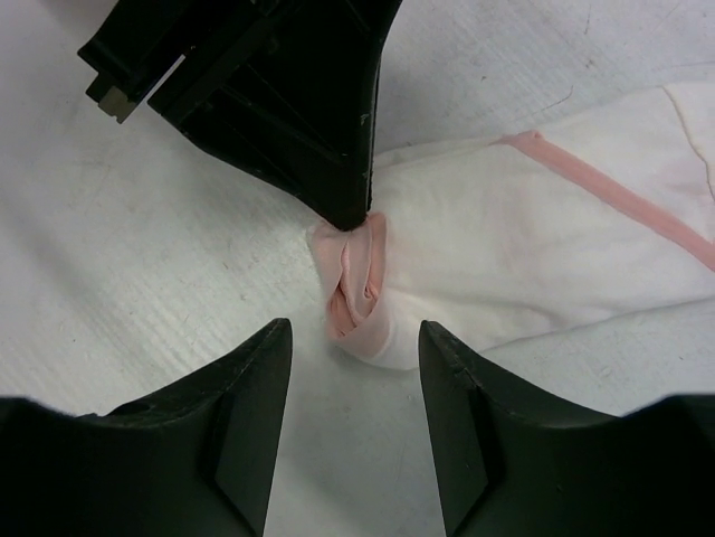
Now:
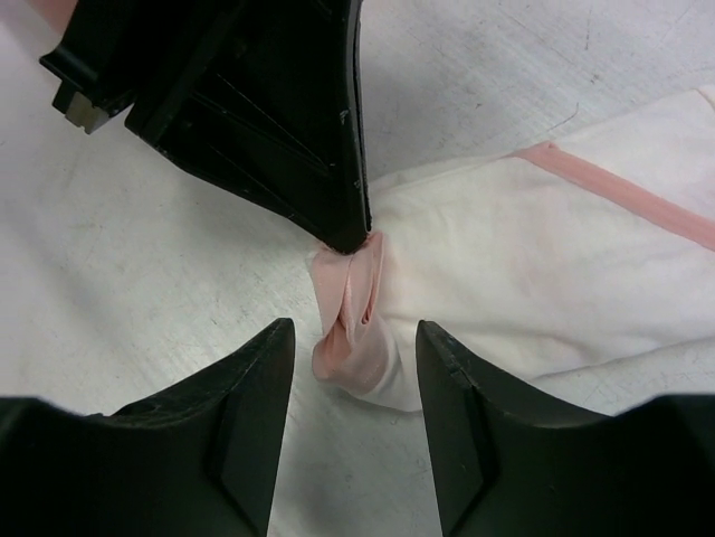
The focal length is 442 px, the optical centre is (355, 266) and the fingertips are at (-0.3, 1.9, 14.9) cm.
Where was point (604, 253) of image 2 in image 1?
[576, 236]
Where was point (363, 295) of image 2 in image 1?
[362, 271]
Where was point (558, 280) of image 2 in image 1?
[536, 258]
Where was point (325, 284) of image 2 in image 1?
[325, 257]
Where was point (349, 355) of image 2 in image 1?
[350, 323]
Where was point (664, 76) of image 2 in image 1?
[648, 68]
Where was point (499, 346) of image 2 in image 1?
[483, 314]
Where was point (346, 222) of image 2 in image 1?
[349, 204]
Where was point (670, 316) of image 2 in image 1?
[626, 291]
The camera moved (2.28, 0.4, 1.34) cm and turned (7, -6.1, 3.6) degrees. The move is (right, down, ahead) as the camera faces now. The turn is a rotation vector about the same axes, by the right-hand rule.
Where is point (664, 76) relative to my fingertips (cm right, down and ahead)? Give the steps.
Match in image 1: (648, 68)
Lens distortion: small
With the camera's turn undone = (648, 68) rotated by (-7, 6.1, -3.6) degrees = (692, 98)
Shift in x = 692 - 664 = 28 px
Pixels from centre = 692 - 355 = 337 px
Depth = (focal length × move right - pixels from centre × move ahead) / shift = (442 × 2.28 - 337 × 1.34) / 28 = (1007.76 - 451.58) / 28 = 556.18 / 28 = 19.9 cm
Right of the camera ≈ 14.1 cm
Down from the camera ≈ -8.7 cm
From the fingertips = (right, down, depth) - fingertips = (14.1, -8.7, 19.9) - (-0.3, 1.9, 14.9) = (14.4, -10.6, 5.0) cm
Between the fingers? no
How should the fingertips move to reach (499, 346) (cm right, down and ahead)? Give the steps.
Match in image 1: (483, 314)
Lens distortion: small
With the camera's turn undone = (483, 314) rotated by (-7, 6.1, -3.6) degrees = (544, 362)
Shift in x = 544 - 499 = 45 px
Pixels from centre = 544 - 355 = 189 px
Depth = (focal length × move right - pixels from centre × move ahead) / shift = (442 × 2.28 - 189 × 1.34) / 45 = (1007.76 - 253.26) / 45 = 754.5 / 45 = 16.8 cm
Right of the camera = (x - centre x) × depth / focal length = (499 - 355) × 16.8 / 442 = 5.5 cm
Down from the camera = (y - centre y) × depth / focal length = (346 - 266) × 16.8 / 442 = 3.0 cm
From the fingertips = (right, down, depth) - fingertips = (5.5, 3.0, 16.8) - (-0.3, 1.9, 14.9) = (5.8, 1.1, 1.9) cm
Between the fingers? no
